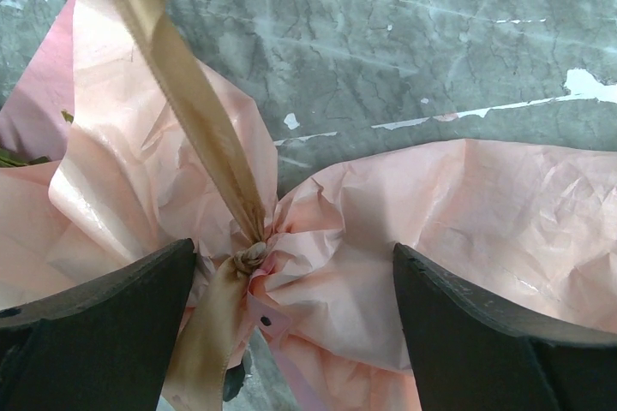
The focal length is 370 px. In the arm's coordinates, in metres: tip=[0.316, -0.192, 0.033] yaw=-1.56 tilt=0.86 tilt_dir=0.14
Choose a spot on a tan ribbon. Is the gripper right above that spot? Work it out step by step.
Tan ribbon: at (194, 111)
Going straight down, the gripper lands at: (293, 251)
Gap right in the image: about -0.017 m
Gap up in the image: about 0.045 m
Image right, in the arm's axes = (cos(yaw), sin(yaw)) = (cos(-1.56), sin(-1.56)) = (0.011, -1.000)
Image up, in the arm's axes = (-sin(yaw), cos(yaw)) = (1.000, 0.011)
Move = gap right * image right + gap up * image up = -0.017 * (0.011, -1.000) + 0.045 * (1.000, 0.011) = (0.045, 0.017) m
New position = tip + move = (0.316, -0.192) + (0.045, 0.017) = (0.361, -0.175) m
Distance to move = sqrt(0.045^2 + 0.017^2) = 0.048 m
Lined up (within 0.02 m)? 0.048 >= 0.02, so no
